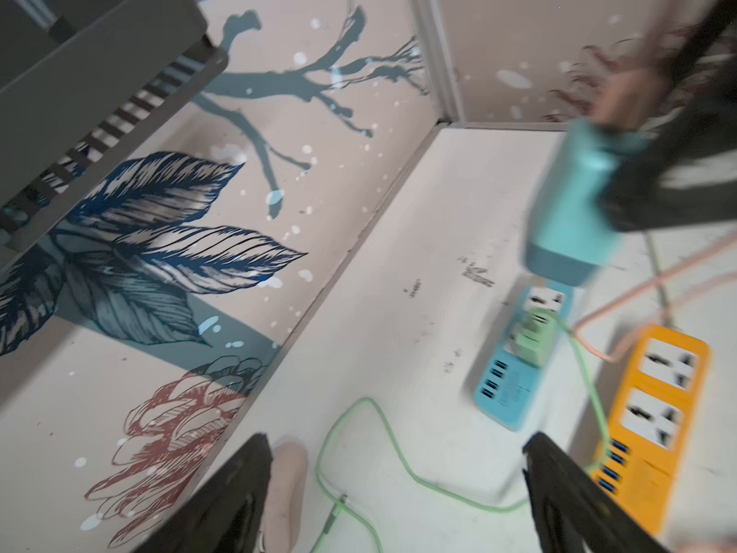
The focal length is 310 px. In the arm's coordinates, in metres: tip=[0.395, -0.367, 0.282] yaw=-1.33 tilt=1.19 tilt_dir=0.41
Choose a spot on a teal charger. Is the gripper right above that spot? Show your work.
Teal charger: pixel (571, 237)
Where the gripper would land: (509, 509)
Gap right in the picture ~ 0.067 m
Gap up in the picture ~ 0.055 m
Picture right, in the arm's axes = (cos(yaw), sin(yaw)) = (cos(-1.33), sin(-1.33)) = (0.238, -0.971)
Picture up, in the arm's axes = (-sin(yaw), cos(yaw)) = (0.971, 0.238)
Move = gap right * picture right + gap up * picture up = 0.067 * (0.238, -0.971) + 0.055 * (0.971, 0.238) = (0.069, -0.052) m
Goal = tip + move = (0.395, -0.367) + (0.069, -0.052) = (0.464, -0.419) m
Length of the move = sqrt(0.069**2 + (-0.052)**2) = 0.086 m
Lined up (within 0.02 m)? 0.086 >= 0.02, so no
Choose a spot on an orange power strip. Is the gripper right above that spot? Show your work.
Orange power strip: pixel (660, 388)
Where the gripper would land: (509, 509)
Gap right in the picture ~ 0.146 m
Gap up in the picture ~ 0.073 m
Picture right, in the arm's axes = (cos(yaw), sin(yaw)) = (cos(-1.33), sin(-1.33)) = (0.238, -0.971)
Picture up, in the arm's axes = (-sin(yaw), cos(yaw)) = (0.971, 0.238)
Move = gap right * picture right + gap up * picture up = 0.146 * (0.238, -0.971) + 0.073 * (0.971, 0.238) = (0.106, -0.124) m
Goal = tip + move = (0.395, -0.367) + (0.106, -0.124) = (0.501, -0.491) m
Length of the move = sqrt(0.106**2 + (-0.124)**2) = 0.163 m
Lined up (within 0.02 m)? 0.163 >= 0.02, so no
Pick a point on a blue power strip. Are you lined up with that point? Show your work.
Blue power strip: pixel (510, 381)
Where the gripper would land: (509, 509)
Gap right in the picture ~ 0.026 m
Gap up in the picture ~ 0.097 m
Picture right, in the arm's axes = (cos(yaw), sin(yaw)) = (cos(-1.33), sin(-1.33)) = (0.238, -0.971)
Picture up, in the arm's axes = (-sin(yaw), cos(yaw)) = (0.971, 0.238)
Move = gap right * picture right + gap up * picture up = 0.026 * (0.238, -0.971) + 0.097 * (0.971, 0.238) = (0.100, -0.002) m
Goal = tip + move = (0.395, -0.367) + (0.100, -0.002) = (0.495, -0.369) m
Length of the move = sqrt(0.100**2 + (-0.002)**2) = 0.100 m
Lined up (within 0.02 m)? 0.100 >= 0.02, so no
